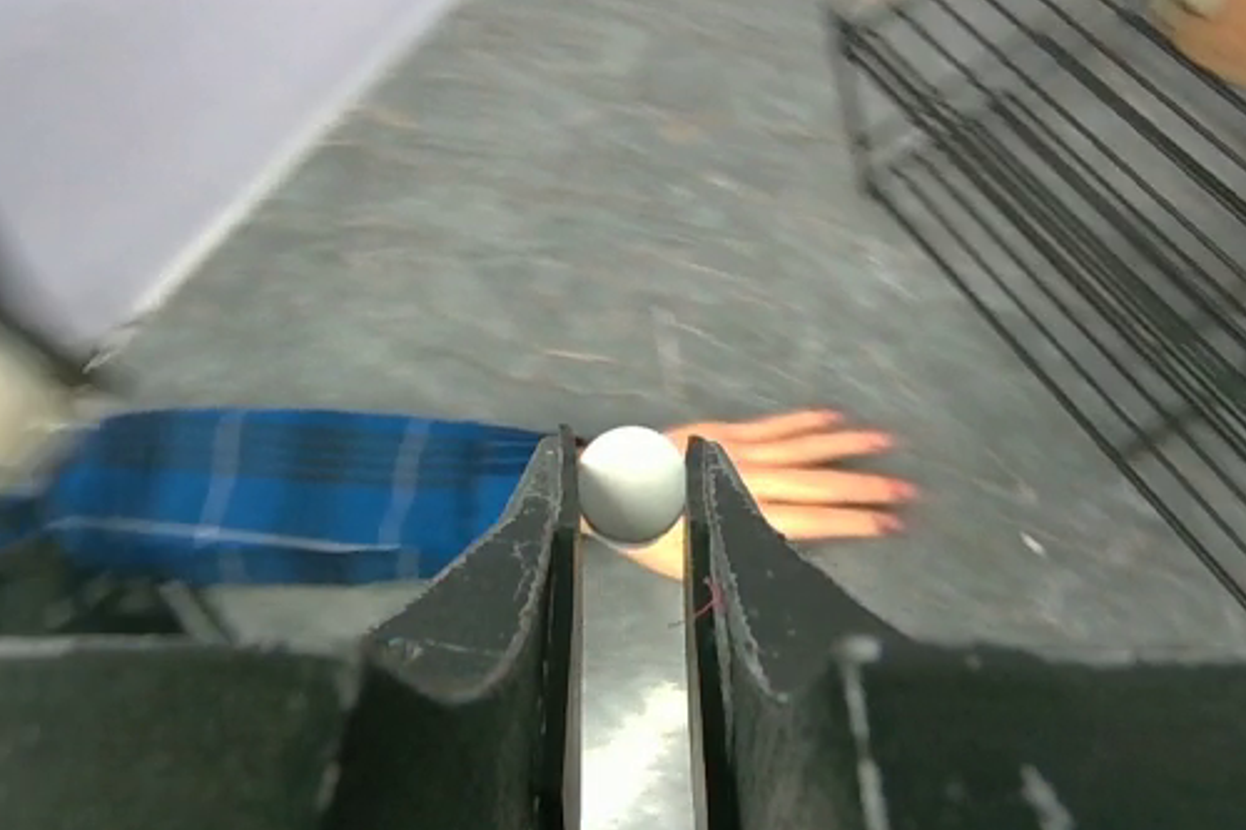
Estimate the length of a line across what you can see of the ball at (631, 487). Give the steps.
Physical span ≈ 1.6 cm
Opposite edges: (631, 427), (631, 544)
Span in pixels = 544 − 427 = 117 px
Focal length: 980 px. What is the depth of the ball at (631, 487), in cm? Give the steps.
Distance = focal length × physical span ÷ span in pixels = 980 × 1.6 ÷ 117 = 13.4 cm
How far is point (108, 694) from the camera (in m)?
0.034
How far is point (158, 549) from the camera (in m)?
0.593
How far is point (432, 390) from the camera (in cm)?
64.7
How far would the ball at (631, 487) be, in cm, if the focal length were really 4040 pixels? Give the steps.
Distance = focal length × physical span ÷ span in pixels = 4040 × 1.6 ÷ 117 = 55.2 cm
